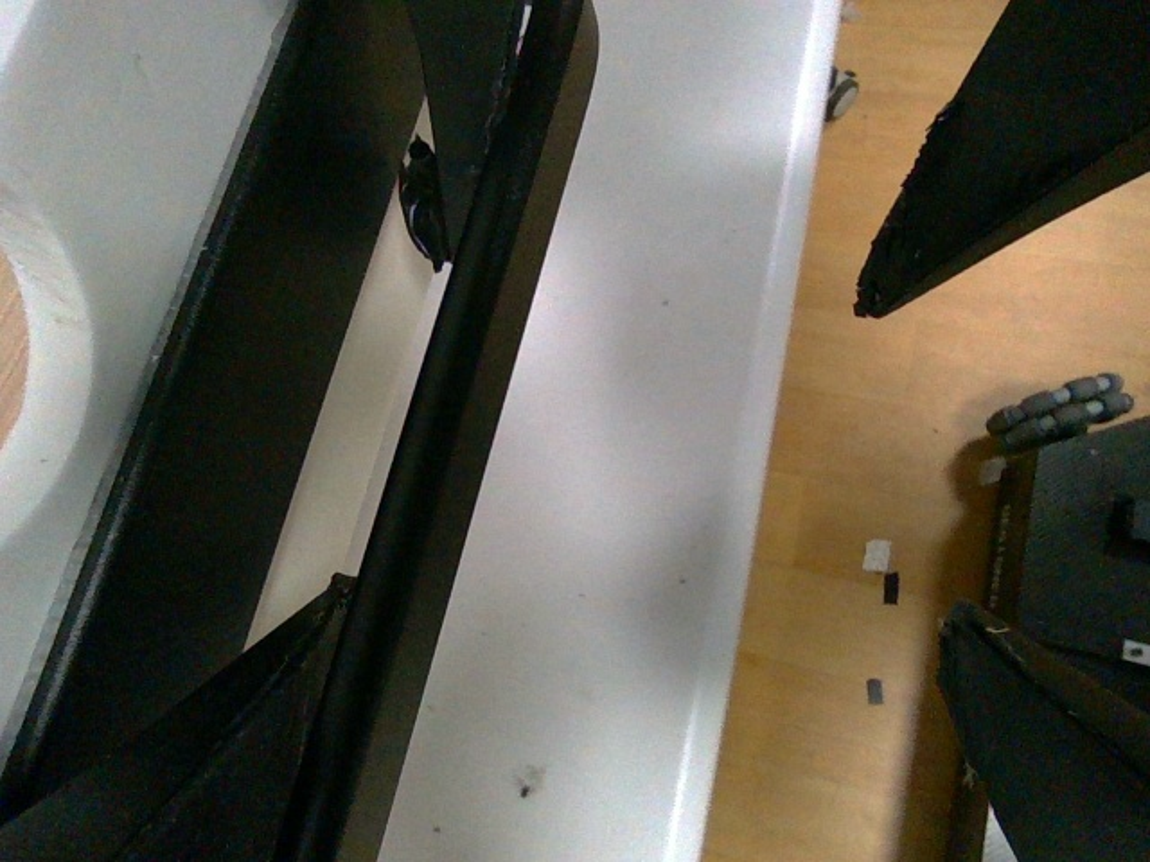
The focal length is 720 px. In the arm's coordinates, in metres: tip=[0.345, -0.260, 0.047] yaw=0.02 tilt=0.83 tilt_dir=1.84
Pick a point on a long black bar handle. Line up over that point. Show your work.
Long black bar handle: at (451, 360)
Going straight down, the gripper lands at: (702, 620)
Gap right in the picture: about -0.018 m
Gap up in the picture: about 0.025 m
Picture right, in the arm's axes = (cos(yaw), sin(yaw)) = (cos(0.02), sin(0.02)) = (1.000, 0.020)
Picture up, in the arm's axes = (-sin(yaw), cos(yaw)) = (-0.020, 1.000)
Move = gap right * picture right + gap up * picture up = -0.018 * (1.000, 0.020) + 0.025 * (-0.020, 1.000) = (-0.018, 0.025) m
New position = tip + move = (0.345, -0.260) + (-0.018, 0.025) = (0.327, -0.235) m
Length of the move = sqrt((-0.018)^2 + 0.025^2) = 0.031 m
Already lined up (within 0.02 m)? 0.031 >= 0.02, so no
